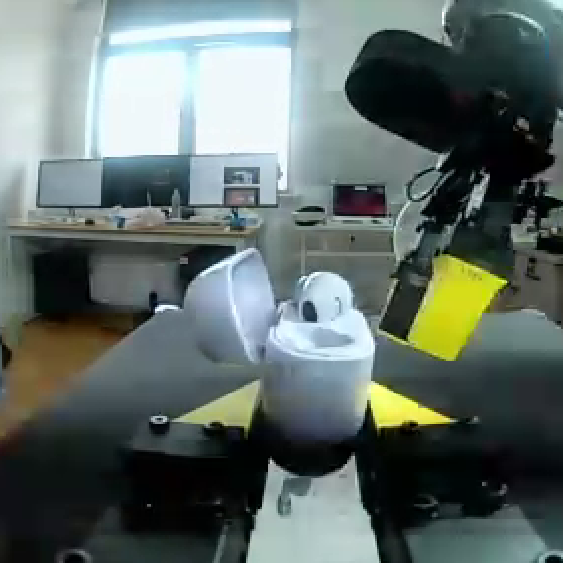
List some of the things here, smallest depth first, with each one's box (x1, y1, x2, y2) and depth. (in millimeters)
1. computer monitor: [36, 159, 103, 208]; 2546 mm
2. computer monitor: [101, 155, 190, 208]; 2579 mm
3. computer monitor: [188, 153, 280, 208]; 2608 mm
4. computer monitor: [331, 184, 389, 218]; 2708 mm

